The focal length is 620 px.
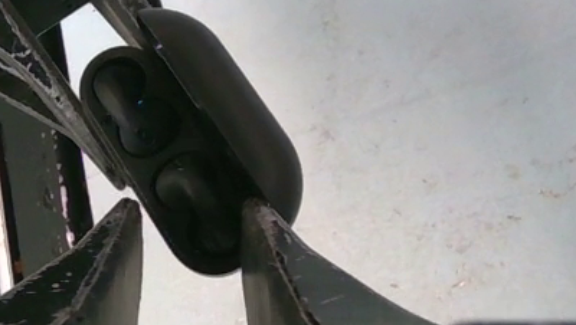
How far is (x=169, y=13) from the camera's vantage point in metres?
0.151

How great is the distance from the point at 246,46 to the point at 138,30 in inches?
7.73

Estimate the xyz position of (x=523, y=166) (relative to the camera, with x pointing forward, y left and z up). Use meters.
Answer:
(0.307, -0.107, -0.001)

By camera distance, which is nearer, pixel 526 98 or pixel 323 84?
pixel 526 98

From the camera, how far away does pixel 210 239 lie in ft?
0.467

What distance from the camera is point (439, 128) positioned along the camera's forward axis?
0.319m

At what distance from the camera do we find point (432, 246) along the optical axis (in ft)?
1.022

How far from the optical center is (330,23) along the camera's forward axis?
0.342 meters

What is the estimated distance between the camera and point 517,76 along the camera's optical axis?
313 millimetres

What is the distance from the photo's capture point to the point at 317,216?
1.074 feet

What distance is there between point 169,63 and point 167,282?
0.718 feet

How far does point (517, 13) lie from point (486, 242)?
0.112 meters

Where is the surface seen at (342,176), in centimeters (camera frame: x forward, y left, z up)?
(32.7, -2.6, -0.7)

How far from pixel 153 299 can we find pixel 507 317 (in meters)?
0.178

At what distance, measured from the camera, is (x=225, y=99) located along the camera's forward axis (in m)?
0.141

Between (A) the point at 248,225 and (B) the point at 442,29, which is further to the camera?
(B) the point at 442,29

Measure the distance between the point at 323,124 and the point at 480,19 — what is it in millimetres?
93

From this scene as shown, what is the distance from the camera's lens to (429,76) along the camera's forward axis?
324 mm

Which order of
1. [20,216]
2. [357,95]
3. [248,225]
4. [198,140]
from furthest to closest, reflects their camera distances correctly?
[20,216]
[357,95]
[198,140]
[248,225]

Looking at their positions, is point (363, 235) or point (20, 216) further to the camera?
point (20, 216)

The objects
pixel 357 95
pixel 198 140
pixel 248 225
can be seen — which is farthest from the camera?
pixel 357 95

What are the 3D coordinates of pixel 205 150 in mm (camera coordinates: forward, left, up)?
(146, 20, 3)
